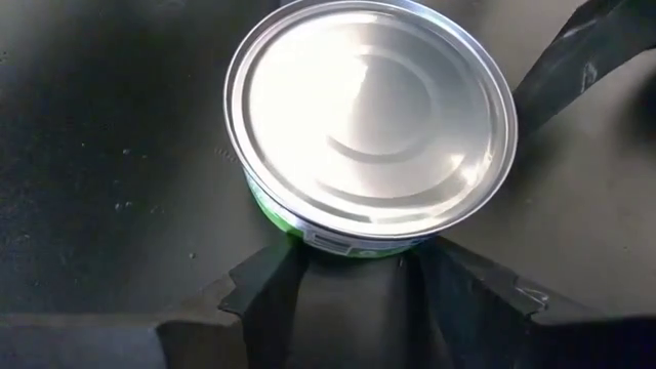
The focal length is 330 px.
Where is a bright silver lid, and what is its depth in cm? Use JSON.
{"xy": [370, 109], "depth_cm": 8.6}
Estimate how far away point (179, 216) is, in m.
0.103
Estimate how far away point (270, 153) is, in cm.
7.9
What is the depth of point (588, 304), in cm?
10.4
